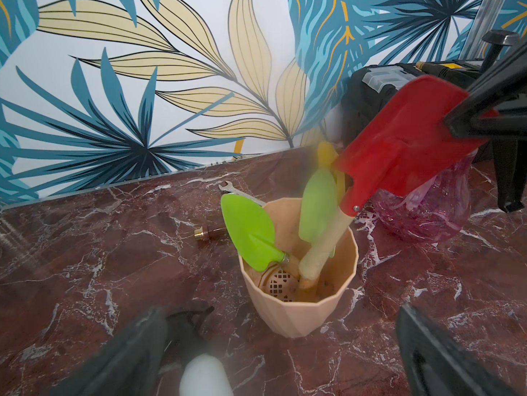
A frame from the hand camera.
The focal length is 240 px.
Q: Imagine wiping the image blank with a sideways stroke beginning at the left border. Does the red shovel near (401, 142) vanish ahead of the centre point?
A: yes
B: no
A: B
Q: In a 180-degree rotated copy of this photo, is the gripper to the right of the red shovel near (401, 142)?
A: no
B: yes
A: B
